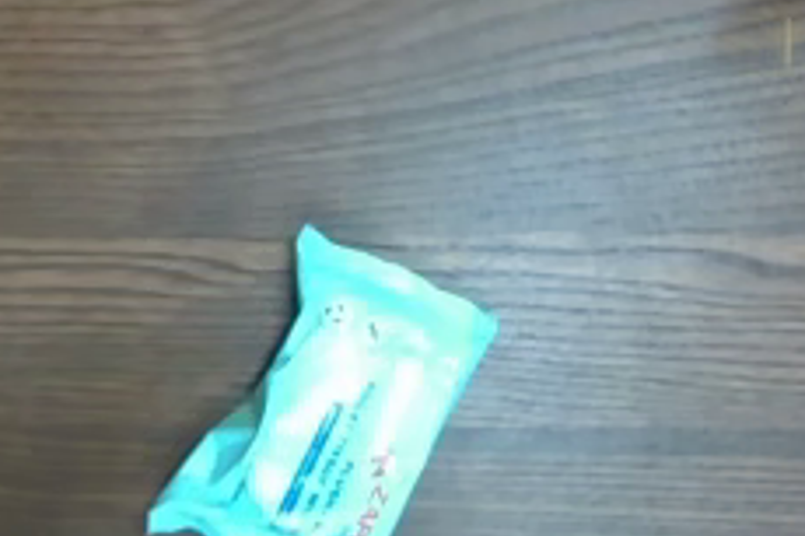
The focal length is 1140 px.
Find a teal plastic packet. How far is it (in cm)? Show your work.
Location: (292, 485)
Edges: (254, 392), (415, 479)
Size in the image = √((415 − 254)² + (479 − 392)²) = 183 px
Real size ≈ 6.5 cm
Depth = focal length × real size ÷ size in the image = 1140 × 6.5 ÷ 183 = 40.5 cm
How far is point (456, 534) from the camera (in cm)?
42.1
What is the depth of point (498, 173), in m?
0.447
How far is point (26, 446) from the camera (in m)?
0.438
